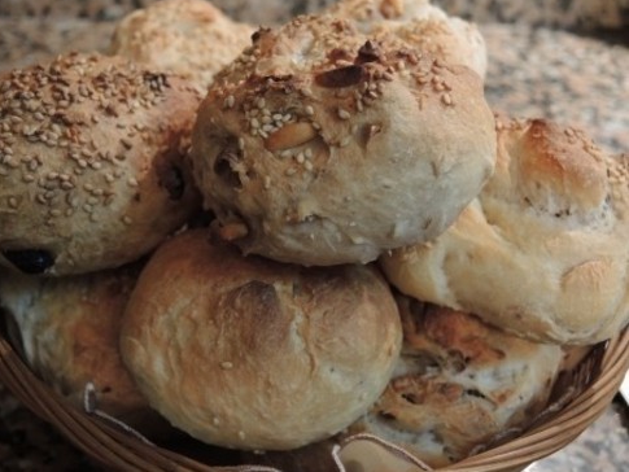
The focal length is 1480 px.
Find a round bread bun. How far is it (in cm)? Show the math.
Pixel: (340, 145)
Endpoints: (192, 151), (493, 138)
Apparent size = √((493 - 192)² + (151 - 138)²) = 301 px
Physical size ≈ 9.0 cm
Depth = focal length × physical size / apparent size = 1480 × 9.0 / 301 = 44.3 cm
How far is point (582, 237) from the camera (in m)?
0.47
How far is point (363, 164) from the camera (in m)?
0.43
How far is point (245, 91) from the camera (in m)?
0.46
